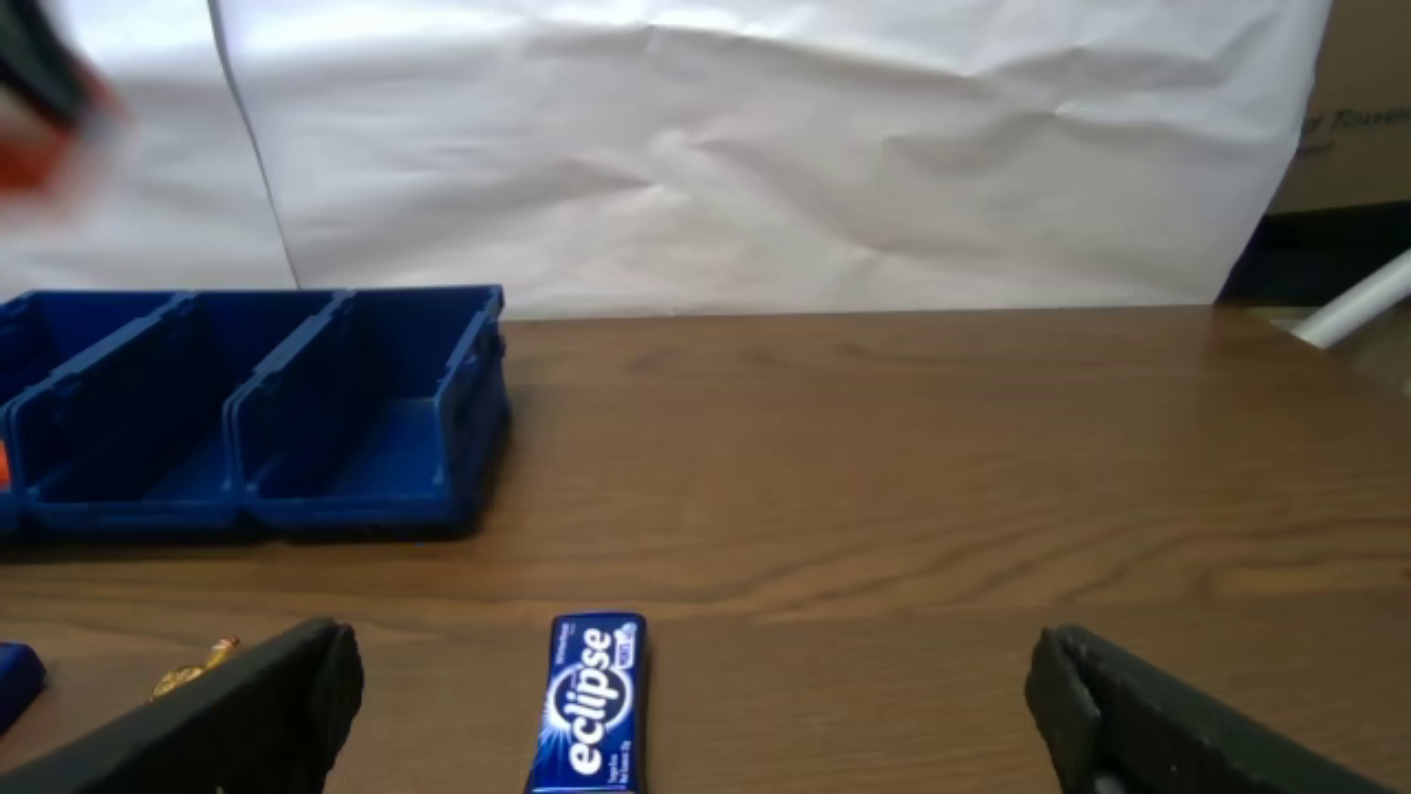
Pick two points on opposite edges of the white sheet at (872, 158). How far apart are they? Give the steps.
True size ≈ 80.5 cm
Endpoints: (265, 158), (1290, 158)
Size in the image = 1290 - 265 = 1025 px
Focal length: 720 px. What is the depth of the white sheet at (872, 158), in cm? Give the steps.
Depth = focal length · true size / size in the image = 720 · 80.5 / 1025 = 56.5 cm
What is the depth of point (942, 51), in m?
0.517
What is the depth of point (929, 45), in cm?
51.5
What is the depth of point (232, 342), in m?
0.465
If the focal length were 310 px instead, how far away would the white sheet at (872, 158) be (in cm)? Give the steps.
Depth = focal length · true size / size in the image = 310 · 80.5 / 1025 = 24.3 cm
